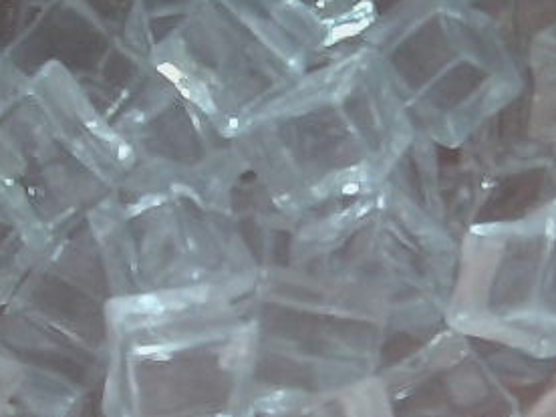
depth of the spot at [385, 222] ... 17.7 cm
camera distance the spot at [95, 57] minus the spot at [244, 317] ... 3.2 cm
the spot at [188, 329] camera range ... 16.3 cm
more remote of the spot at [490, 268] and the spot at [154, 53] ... The spot at [154, 53]
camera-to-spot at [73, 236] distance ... 17.7 cm
